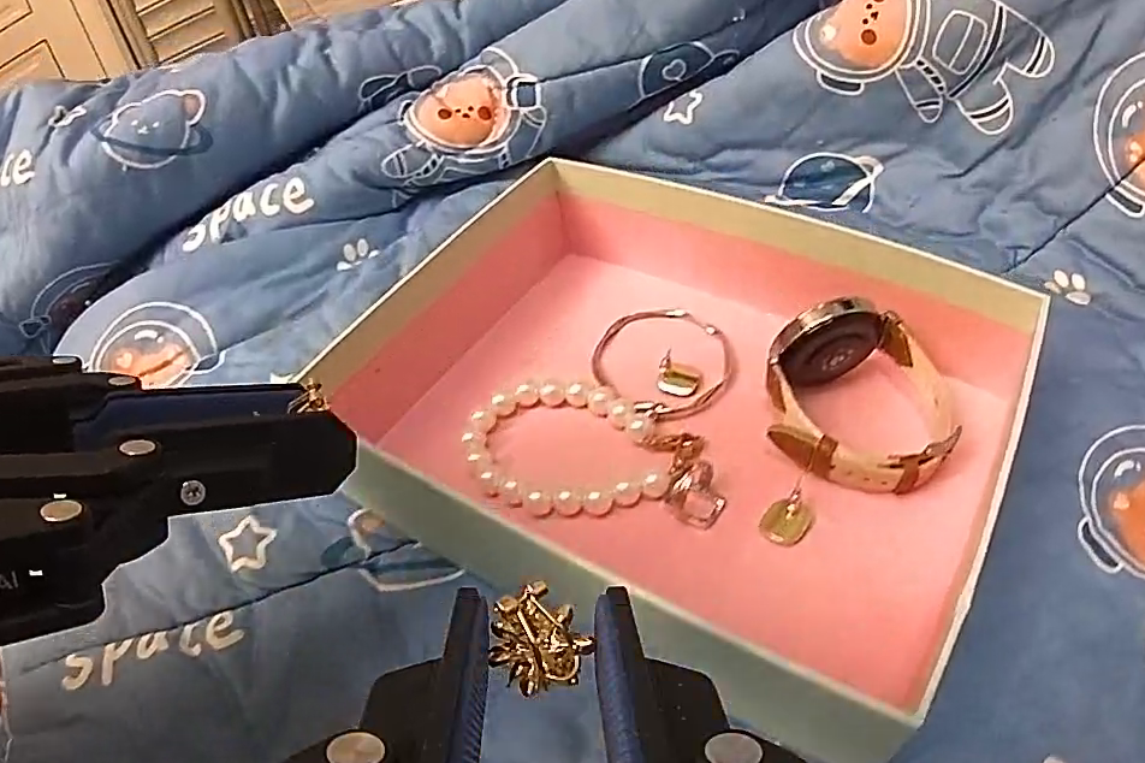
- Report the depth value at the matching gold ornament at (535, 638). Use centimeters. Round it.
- Roughly 12 centimeters from the viewpoint.
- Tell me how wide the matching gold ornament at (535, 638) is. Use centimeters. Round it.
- My estimate is 2 centimeters.
